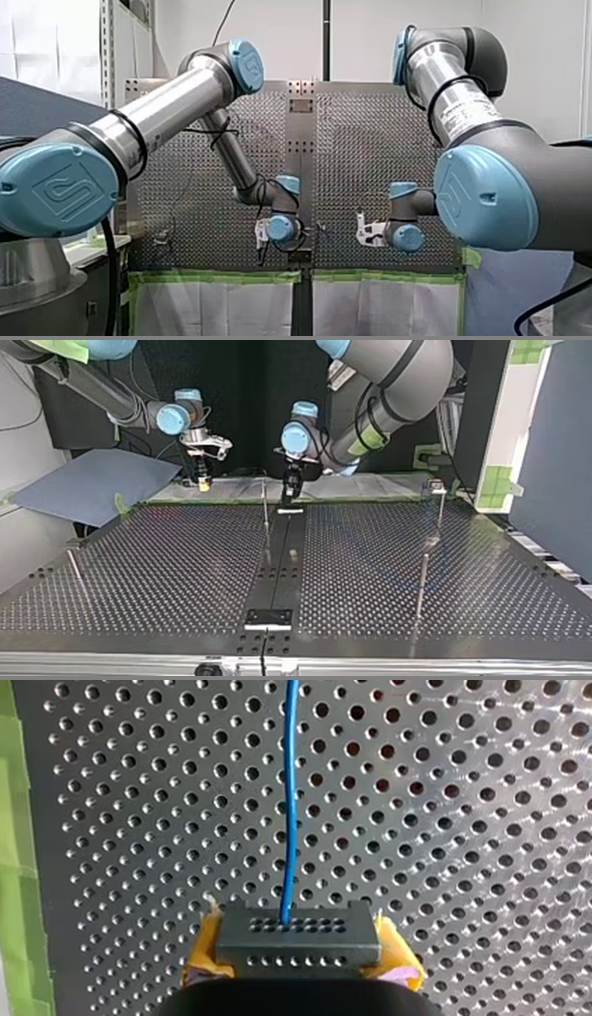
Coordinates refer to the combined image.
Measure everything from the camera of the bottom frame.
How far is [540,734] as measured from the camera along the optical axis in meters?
0.255

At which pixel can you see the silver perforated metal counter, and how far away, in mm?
[458,823], 278 mm

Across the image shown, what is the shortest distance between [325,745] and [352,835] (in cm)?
5.9

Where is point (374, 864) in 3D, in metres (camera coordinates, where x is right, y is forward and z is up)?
(0.051, 0.295, -0.011)

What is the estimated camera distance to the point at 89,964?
360 mm

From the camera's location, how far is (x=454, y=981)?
320 mm

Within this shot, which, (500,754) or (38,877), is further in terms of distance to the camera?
(38,877)

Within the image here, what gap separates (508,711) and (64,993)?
1.269 feet

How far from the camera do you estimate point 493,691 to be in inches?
9.84

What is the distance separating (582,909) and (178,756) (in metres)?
0.272

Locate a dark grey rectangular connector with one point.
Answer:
(294, 934)

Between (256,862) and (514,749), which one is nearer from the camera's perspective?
(514,749)

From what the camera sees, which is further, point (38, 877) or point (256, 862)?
point (38, 877)

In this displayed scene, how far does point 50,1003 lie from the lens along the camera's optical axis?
382mm

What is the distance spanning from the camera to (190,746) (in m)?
0.284

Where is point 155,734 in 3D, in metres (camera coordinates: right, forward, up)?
(-0.088, 0.287, 0.071)

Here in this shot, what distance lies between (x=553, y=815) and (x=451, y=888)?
0.072 metres

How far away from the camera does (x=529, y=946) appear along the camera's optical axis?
302 millimetres

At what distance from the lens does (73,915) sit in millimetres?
344

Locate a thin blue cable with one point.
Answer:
(291, 808)
